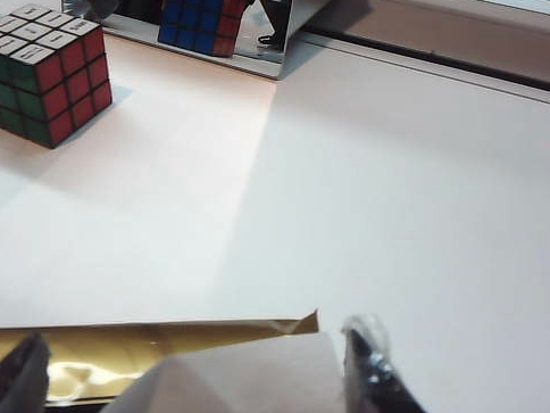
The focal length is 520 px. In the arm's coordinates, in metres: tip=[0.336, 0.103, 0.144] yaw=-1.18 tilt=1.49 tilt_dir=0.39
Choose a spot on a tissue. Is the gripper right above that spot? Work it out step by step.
Tissue: pixel (241, 377)
Spot straight below the gripper: (200, 371)
Offset right in the picture ≈ 0.009 m
Offset up in the picture ≈ 0.001 m
Picture right, in the arm's axes = (cos(yaw), sin(yaw)) = (cos(-1.18), sin(-1.18)) = (0.381, -0.925)
Picture up, in the arm's axes = (-sin(yaw), cos(yaw)) = (0.925, 0.381)
Move = offset right × picture right + offset up × picture up = 0.009 × (0.381, -0.925) + 0.001 × (0.925, 0.381) = (0.004, -0.008) m
Goal = tip + move = (0.336, 0.103) + (0.004, -0.008) = (0.340, 0.095) m
Distance to move = √(0.004² + (-0.008)²) = 0.009 m
Lined up (within 0.02 m)? 0.009 < 0.02, so yes
